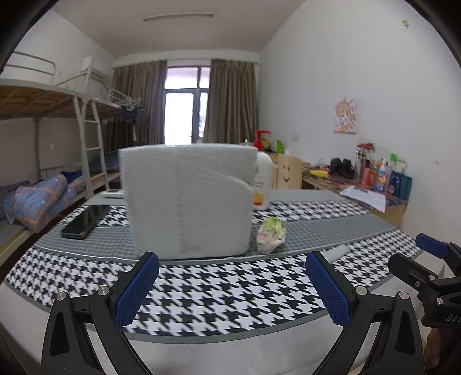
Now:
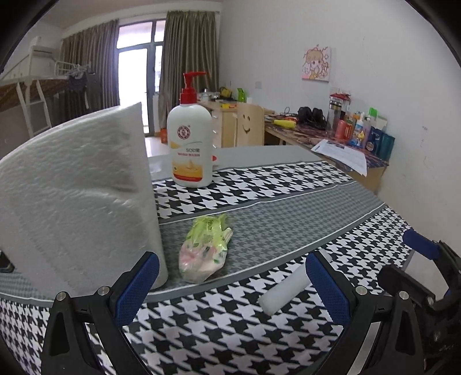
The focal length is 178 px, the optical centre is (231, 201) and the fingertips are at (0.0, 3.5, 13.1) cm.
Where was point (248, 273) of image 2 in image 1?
[297, 252]
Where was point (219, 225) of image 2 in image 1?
[279, 224]
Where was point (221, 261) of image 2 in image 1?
[283, 239]
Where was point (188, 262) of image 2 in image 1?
[263, 239]
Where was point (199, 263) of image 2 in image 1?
[270, 239]
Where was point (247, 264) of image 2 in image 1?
[296, 248]
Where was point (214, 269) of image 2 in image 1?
[279, 243]
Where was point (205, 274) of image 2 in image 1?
[272, 246]
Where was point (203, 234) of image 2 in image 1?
[271, 226]
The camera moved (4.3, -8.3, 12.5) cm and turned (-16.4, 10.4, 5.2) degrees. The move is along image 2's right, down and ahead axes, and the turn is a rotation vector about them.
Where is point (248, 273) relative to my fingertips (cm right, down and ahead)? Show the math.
In image 1: (297, 252)
Lens distortion: small
Without the rotation = (297, 252) rotated by (16.4, -10.4, -5.2) degrees = (262, 194)
Disparity in y = 194 − 273 = -79 px
Pixels from centre = 194 − 201 = -7 px
Depth = (focal length × move down − pixels from centre × move ahead) ÷ disparity = (178 × (-8.3) − (-7) × 12.5) ÷ (-79) = (-1477.4 − (-87.5)) ÷ (-79) = -1389.9 ÷ (-79) = 17.6 cm
Right of the camera ≈ 1.7 cm
Down from the camera ≈ 7.6 cm
From the fingertips = (right, down, depth) − fingertips = (1.7, 7.6, 17.6) − (0.0, 3.5, 13.1) = (1.7, 4.1, 4.5) cm
Between the fingers? no
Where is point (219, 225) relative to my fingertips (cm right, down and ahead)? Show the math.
In image 1: (279, 224)
Lens distortion: small
Without the rotation = (279, 224) rotated by (16.4, -10.4, -5.2) degrees = (245, 170)
Disparity in y = 170 − 225 = -55 px
Pixels from centre = 170 − 201 = -31 px
Depth = (focal length × move down − pixels from centre × move ahead) ÷ disparity = (178 × (-8.3) − (-31) × 12.5) ÷ (-55) = (-1477.4 − (-387.5)) ÷ (-55) = -1089.9 ÷ (-55) = 19.8 cm
Right of the camera = (x − centre x) × depth ÷ focal length = (219 − 231) × 19.8 ÷ 178 = -1.3 cm
Down from the camera = (y − centre y) × depth ÷ focal length = (225 − 201) × 19.8 ÷ 178 = 2.7 cm
From the fingertips = (right, down, depth) − fingertips = (-1.3, 2.7, 19.8) − (0.0, 3.5, 13.1) = (-1.3, -0.8, 6.7) cm
Between the fingers? no
